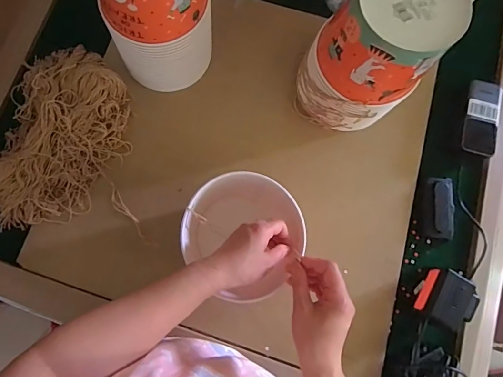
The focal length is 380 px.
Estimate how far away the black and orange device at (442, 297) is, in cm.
55.8
